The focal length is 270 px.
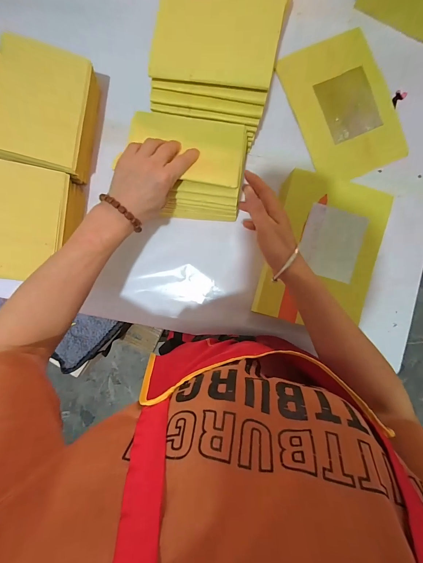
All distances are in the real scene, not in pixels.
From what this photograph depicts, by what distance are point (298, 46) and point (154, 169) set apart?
37.4 cm

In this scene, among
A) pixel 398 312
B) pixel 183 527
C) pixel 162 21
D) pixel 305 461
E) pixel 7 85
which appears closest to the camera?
pixel 183 527

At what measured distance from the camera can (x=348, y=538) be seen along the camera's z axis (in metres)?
0.139

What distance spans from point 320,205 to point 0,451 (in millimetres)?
452

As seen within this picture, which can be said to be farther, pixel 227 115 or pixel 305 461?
pixel 227 115

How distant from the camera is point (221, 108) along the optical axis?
0.375 metres

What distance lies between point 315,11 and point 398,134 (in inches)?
9.93

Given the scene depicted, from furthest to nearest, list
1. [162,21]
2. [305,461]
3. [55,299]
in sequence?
[162,21] → [55,299] → [305,461]

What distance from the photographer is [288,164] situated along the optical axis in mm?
450

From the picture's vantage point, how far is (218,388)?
20.1 cm

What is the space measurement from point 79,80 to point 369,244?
0.501 m

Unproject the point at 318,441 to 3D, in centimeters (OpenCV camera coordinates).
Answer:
(7.1, 10.8, 17.8)

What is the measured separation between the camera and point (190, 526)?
13.8cm

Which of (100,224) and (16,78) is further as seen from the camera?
(16,78)

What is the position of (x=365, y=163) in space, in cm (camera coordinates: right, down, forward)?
(26.0, -20.0, 44.7)

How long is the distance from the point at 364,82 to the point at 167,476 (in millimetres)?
603

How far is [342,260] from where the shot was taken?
412mm

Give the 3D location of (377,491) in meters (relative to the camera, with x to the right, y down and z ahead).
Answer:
(0.099, 0.126, 0.158)

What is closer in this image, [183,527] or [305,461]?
[183,527]

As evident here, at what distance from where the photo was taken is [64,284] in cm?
29.3

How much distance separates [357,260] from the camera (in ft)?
1.347

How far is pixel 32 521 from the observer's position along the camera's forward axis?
144 millimetres

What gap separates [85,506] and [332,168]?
51.4 cm
